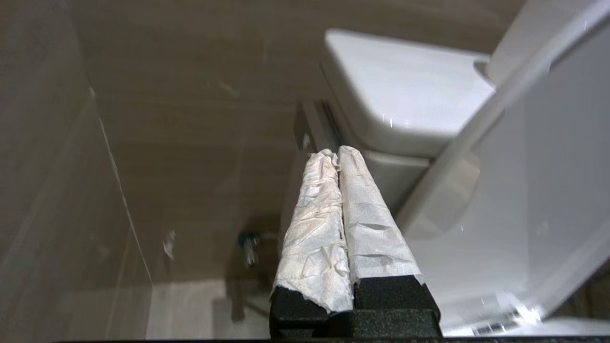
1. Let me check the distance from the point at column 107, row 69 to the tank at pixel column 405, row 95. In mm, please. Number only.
385
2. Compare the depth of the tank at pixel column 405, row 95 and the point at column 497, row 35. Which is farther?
point at column 497, row 35
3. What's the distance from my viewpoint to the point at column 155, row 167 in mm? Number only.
541
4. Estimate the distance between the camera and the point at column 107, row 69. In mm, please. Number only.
407
